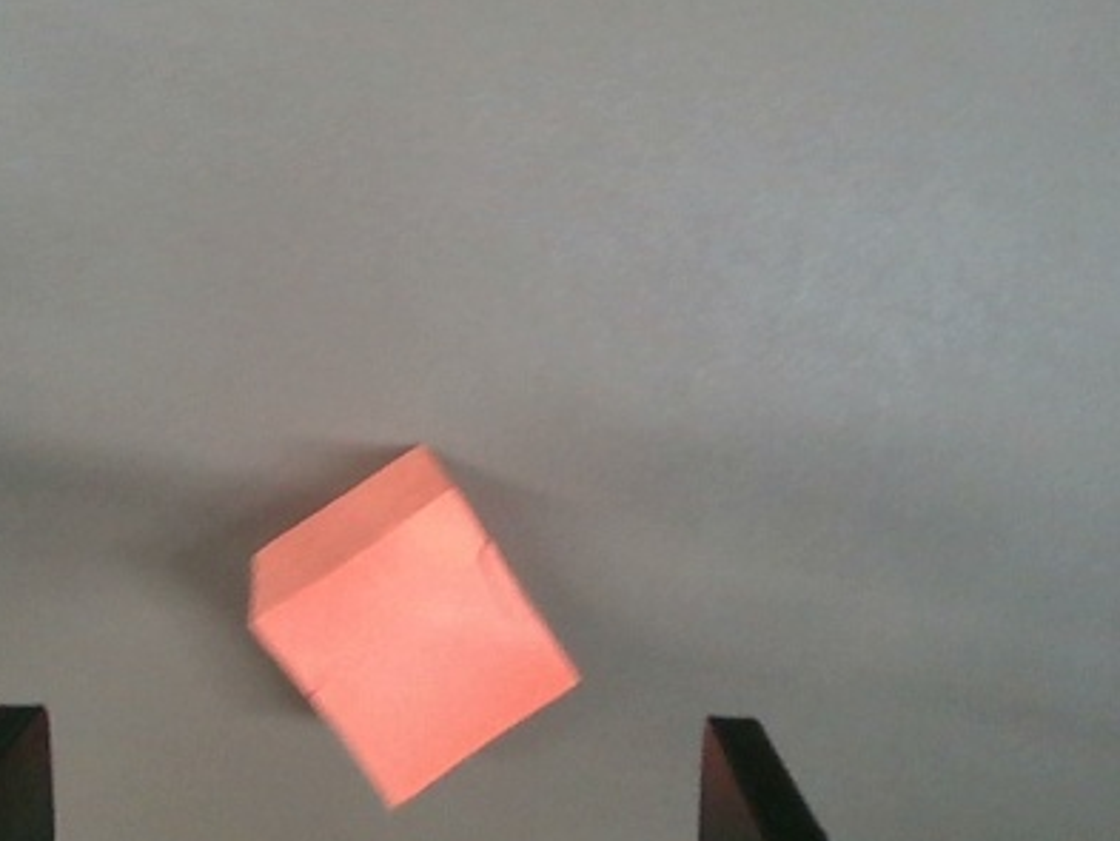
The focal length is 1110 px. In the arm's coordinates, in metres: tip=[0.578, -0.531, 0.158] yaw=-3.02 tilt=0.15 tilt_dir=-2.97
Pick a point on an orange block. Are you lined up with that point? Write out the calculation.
Orange block: at (411, 622)
Where the gripper would land: (339, 584)
Offset right in the picture ≈ 0.018 m
Offset up in the picture ≈ -0.011 m
Picture right, in the arm's axes = (cos(yaw), sin(yaw)) = (cos(-3.02), sin(-3.02)) = (-0.993, -0.121)
Picture up, in the arm's axes = (-sin(yaw), cos(yaw)) = (0.121, -0.993)
Move = offset right · picture right + offset up · picture up = 0.018 · (-0.993, -0.121) + (-0.011) · (0.121, -0.993) = (-0.019, 0.009) m
Target = tip + move = (0.578, -0.531) + (-0.019, 0.009) = (0.559, -0.522) m
Length of the move = √((-0.019)² + 0.009²) = 0.021 m
Lined up (within 0.02 m)? 0.021 ≥ 0.02, so no
